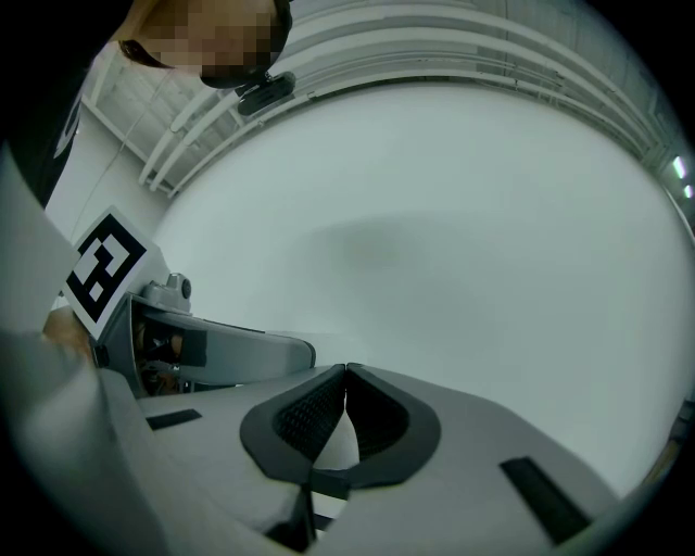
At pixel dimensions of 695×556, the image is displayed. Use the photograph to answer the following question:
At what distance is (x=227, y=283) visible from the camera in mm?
309

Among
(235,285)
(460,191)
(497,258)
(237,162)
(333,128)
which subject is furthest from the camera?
(237,162)

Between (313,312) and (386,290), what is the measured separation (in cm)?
10.3

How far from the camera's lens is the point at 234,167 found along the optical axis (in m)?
0.669

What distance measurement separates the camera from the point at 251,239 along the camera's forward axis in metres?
0.336

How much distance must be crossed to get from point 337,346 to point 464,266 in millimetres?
190

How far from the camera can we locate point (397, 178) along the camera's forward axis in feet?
0.876

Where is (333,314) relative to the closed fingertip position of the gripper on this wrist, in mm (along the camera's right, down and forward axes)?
(-12, -3, 106)

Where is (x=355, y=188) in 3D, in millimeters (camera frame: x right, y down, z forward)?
(14, -167, 288)

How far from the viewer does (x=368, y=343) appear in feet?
0.613

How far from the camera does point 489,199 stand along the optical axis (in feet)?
0.660

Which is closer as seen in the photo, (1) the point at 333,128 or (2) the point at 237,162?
(1) the point at 333,128

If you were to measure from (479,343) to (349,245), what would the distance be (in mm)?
214

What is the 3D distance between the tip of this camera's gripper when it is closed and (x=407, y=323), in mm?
107

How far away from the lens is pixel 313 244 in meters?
0.266

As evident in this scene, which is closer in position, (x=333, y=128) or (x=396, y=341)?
(x=396, y=341)

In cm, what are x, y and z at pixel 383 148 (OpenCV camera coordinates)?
(8.2, -29.9, 32.0)

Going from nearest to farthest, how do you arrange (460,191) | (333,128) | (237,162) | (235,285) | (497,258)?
(497,258)
(460,191)
(235,285)
(333,128)
(237,162)

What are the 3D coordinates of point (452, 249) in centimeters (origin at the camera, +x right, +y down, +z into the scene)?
(13.8, -3.7, 19.5)

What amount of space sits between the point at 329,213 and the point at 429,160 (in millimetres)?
228

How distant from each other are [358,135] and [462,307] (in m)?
0.496

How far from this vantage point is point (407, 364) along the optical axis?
0.166m

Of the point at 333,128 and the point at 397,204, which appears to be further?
the point at 333,128

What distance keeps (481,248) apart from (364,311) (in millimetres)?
179

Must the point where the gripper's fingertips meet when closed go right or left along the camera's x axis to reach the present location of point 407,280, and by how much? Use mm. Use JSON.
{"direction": "right", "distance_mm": 82}

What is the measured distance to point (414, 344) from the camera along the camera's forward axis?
17.1 cm

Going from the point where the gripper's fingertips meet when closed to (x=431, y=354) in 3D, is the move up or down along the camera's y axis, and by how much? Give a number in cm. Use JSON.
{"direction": "down", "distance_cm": 3.4}
